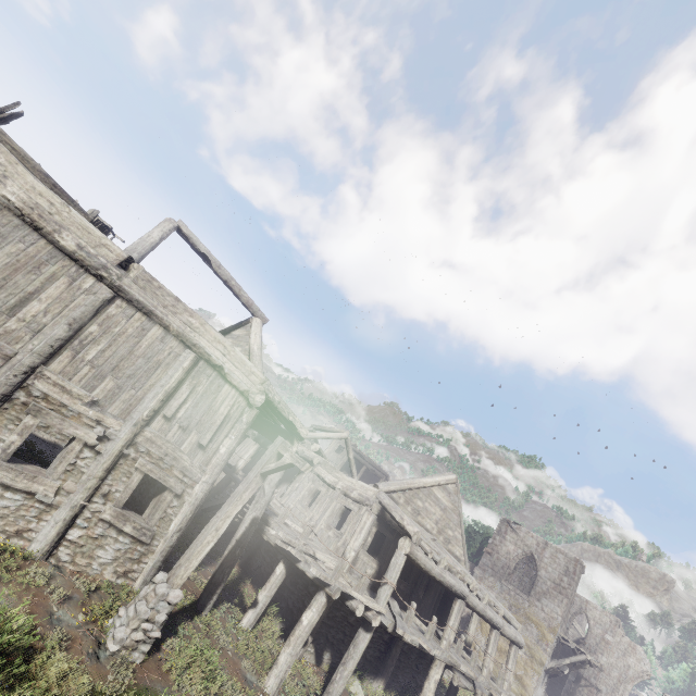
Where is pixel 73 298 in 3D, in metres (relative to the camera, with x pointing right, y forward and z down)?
(-5.85, 7.42, -1.05)

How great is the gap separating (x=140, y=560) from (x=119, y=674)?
2736mm

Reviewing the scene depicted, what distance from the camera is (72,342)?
7.42m

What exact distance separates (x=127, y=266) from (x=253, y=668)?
10741mm

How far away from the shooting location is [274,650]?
10750 millimetres

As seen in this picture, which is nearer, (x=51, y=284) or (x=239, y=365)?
(x=51, y=284)

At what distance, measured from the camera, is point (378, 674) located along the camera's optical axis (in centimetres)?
1379

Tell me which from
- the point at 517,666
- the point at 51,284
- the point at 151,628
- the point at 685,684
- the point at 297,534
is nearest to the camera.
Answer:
the point at 151,628

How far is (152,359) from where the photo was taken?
8.46m

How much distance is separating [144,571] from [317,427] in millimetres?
19947

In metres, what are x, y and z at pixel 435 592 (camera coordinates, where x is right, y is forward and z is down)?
(4.15, 16.50, 11.58)

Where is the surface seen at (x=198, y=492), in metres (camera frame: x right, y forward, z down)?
(-3.96, 9.21, 3.81)

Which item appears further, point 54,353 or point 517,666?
point 517,666

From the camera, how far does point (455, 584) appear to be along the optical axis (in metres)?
13.4

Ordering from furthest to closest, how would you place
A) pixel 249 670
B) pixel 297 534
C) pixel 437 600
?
pixel 437 600
pixel 297 534
pixel 249 670

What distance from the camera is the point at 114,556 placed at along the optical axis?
319 inches

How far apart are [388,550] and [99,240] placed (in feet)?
47.9

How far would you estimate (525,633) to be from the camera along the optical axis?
24.1 m

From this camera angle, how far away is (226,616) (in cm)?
1059

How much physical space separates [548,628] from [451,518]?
49.6 feet

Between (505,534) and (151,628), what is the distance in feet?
95.8

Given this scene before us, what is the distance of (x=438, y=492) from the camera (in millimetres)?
16656

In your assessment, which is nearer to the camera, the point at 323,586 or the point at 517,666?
the point at 323,586
